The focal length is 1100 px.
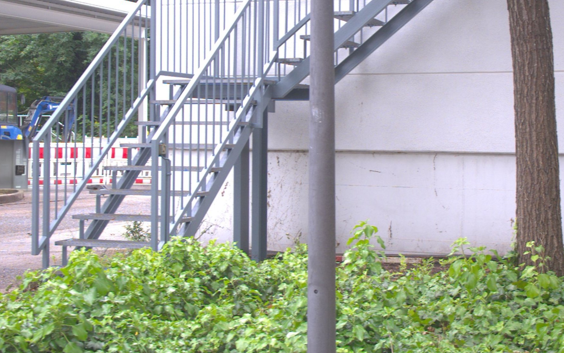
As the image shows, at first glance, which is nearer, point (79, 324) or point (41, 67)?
point (79, 324)

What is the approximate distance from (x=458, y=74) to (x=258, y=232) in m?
2.56

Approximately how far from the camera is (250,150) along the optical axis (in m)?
10.4

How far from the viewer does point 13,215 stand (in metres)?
17.7

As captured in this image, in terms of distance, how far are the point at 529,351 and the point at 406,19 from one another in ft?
19.1

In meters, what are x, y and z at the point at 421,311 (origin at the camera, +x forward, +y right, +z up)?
(5.62, 0.71, -0.69)

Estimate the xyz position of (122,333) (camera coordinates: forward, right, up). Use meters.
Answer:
(5.30, -0.77, -0.75)

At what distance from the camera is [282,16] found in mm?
11052

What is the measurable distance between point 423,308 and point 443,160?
446cm

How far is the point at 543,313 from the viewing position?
5.51 m

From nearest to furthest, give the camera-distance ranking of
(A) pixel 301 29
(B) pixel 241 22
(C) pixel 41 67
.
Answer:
1. (B) pixel 241 22
2. (A) pixel 301 29
3. (C) pixel 41 67

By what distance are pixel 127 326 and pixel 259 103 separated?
4.22 metres

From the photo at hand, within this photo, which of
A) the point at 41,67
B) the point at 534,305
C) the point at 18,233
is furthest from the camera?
the point at 41,67

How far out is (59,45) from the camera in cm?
3928

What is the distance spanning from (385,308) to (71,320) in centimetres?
168

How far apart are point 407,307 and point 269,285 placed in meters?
1.83

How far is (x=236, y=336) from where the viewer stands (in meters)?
4.92

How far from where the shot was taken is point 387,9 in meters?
9.46

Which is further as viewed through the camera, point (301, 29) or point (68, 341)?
point (301, 29)

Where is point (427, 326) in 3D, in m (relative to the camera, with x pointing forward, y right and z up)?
(5.71, 0.76, -0.77)

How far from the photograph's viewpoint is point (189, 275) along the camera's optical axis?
22.5 ft

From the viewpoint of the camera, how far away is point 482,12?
405 inches
